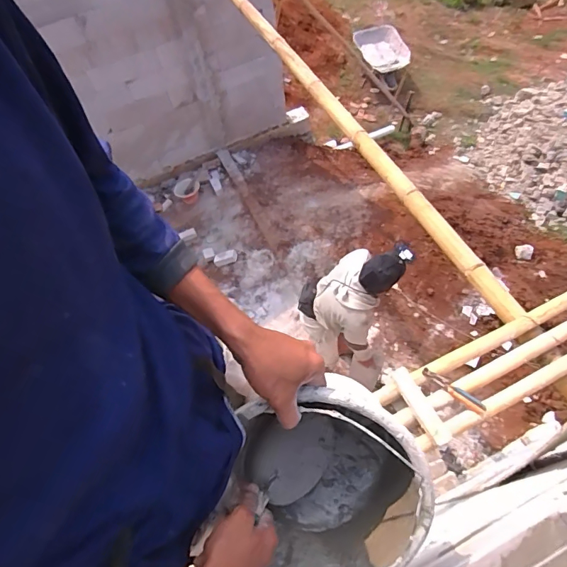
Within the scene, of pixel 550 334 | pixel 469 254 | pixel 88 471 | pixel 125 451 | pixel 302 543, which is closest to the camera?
pixel 88 471

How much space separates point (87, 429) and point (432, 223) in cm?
175.7

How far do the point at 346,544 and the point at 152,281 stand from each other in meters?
0.438

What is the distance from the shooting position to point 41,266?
0.254m

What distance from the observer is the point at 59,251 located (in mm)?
273

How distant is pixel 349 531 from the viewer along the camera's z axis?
59.7cm

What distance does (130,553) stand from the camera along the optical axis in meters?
0.413

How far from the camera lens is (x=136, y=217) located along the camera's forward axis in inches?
17.48

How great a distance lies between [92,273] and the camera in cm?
31.3

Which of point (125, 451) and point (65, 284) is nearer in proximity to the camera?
point (65, 284)

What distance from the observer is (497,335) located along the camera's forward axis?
156.2cm

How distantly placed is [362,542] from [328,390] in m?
0.238

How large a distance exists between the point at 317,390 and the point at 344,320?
66.41 inches

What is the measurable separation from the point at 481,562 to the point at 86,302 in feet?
1.884

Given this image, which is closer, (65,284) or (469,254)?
(65,284)

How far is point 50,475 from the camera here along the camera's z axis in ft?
0.901

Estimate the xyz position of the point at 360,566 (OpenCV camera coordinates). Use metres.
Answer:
(0.095, 0.351, 0.532)

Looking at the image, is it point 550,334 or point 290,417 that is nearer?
point 290,417

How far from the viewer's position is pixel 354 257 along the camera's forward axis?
7.230 feet

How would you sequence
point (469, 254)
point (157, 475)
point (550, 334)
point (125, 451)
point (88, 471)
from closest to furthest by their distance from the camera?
point (88, 471) < point (125, 451) < point (157, 475) < point (550, 334) < point (469, 254)

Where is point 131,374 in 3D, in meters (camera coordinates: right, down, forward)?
(-0.125, 0.075, 0.354)

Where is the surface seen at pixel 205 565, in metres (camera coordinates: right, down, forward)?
(-0.079, 0.289, 0.439)

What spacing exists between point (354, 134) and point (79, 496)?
6.883 ft
